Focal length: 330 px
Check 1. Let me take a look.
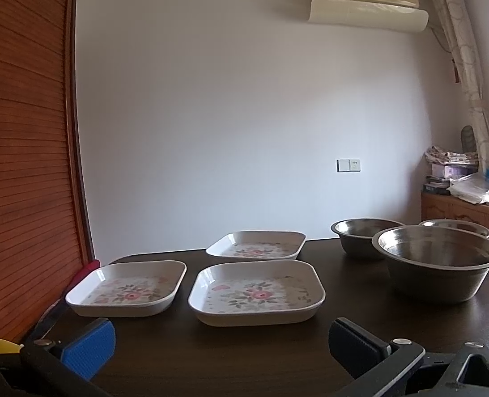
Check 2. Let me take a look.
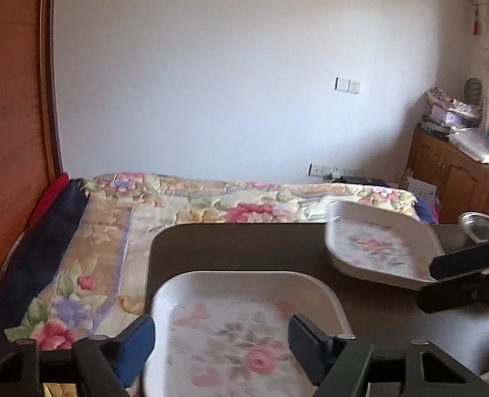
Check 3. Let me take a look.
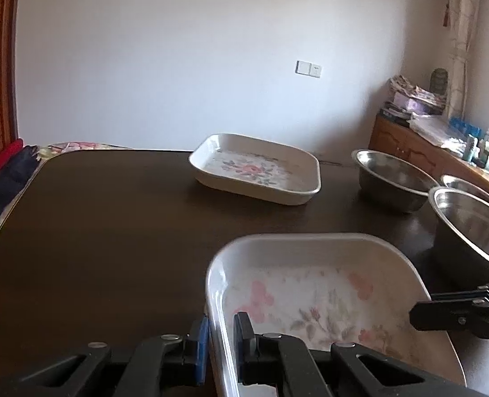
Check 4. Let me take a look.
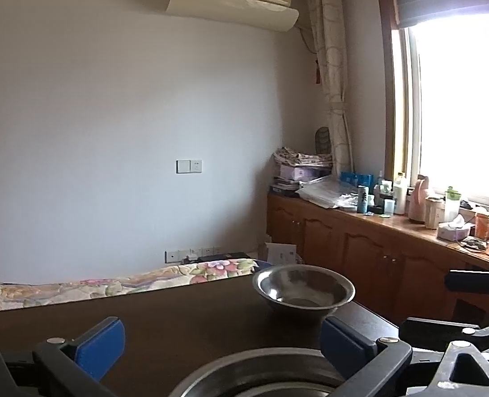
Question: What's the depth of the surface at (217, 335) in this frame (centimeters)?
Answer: Around 35 cm.

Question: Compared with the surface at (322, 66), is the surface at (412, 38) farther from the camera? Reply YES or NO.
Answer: NO.

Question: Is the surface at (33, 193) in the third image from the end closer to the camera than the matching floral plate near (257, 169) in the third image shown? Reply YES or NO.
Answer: NO.

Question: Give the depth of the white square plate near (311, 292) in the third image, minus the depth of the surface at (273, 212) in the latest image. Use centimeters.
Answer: -205 cm.

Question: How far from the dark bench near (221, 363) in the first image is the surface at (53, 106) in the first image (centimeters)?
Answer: Around 118 cm.

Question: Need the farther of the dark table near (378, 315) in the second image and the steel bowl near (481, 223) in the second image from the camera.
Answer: The steel bowl.

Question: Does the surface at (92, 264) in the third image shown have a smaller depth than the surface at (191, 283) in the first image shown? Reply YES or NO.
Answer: YES.

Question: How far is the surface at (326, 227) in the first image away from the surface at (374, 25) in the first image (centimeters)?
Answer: Around 149 cm.

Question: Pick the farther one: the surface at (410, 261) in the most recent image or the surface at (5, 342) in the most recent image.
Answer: The surface at (410, 261) in the most recent image.

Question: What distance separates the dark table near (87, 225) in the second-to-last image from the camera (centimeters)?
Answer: Around 27 cm.

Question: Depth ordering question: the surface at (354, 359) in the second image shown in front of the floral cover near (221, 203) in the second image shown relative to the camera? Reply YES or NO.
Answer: YES.

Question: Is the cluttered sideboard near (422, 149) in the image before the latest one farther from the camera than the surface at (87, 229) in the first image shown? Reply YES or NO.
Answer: YES.

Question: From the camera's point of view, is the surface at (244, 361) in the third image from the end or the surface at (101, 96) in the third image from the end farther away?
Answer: The surface at (101, 96) in the third image from the end.

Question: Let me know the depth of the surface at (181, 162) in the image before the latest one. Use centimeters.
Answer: Around 40 cm.

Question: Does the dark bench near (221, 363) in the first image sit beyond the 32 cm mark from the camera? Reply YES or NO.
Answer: NO.

